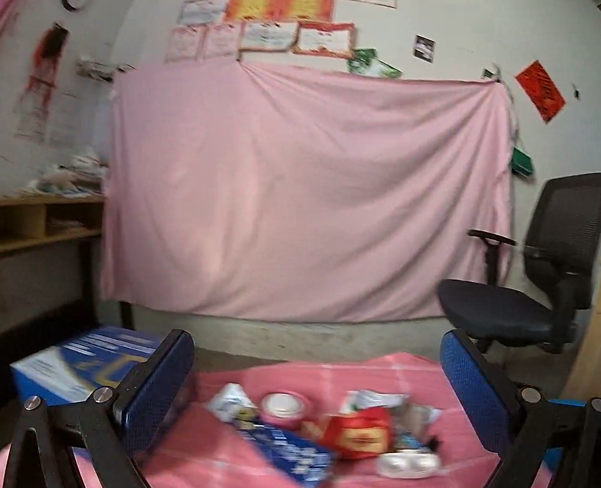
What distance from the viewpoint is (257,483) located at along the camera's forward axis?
0.608 ft

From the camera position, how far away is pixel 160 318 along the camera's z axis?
1.32m

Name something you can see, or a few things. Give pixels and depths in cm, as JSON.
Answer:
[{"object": "white plastic blister", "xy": [408, 465], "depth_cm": 20.2}, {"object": "pink sheet", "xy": [308, 194], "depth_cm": 119.0}, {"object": "black office chair", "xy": [536, 280], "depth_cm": 87.2}, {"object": "flat blue box", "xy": [289, 453], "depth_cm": 21.0}, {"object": "pink tape roll", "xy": [284, 408], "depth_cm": 27.9}, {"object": "red packet", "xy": [360, 436], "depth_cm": 23.8}]

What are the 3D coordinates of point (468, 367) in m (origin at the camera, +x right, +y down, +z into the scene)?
(0.054, 0.040, 0.078)

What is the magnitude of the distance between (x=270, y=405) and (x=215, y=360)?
3.639 feet

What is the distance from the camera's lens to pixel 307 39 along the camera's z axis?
1132mm

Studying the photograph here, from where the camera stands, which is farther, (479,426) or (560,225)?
(560,225)

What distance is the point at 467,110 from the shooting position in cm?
109.3

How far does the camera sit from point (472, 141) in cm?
110.7

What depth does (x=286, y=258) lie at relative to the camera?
121.4cm

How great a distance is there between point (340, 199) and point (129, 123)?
105.1 cm

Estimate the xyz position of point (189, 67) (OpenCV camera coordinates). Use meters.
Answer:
(-0.541, -0.842, 1.135)

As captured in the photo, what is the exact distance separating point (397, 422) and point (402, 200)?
3.373 ft

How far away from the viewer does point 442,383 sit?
34.5cm

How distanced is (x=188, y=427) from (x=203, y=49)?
151.4 centimetres

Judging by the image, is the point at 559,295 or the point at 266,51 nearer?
the point at 559,295

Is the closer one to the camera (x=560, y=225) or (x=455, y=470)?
(x=455, y=470)

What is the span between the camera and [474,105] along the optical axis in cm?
108.8
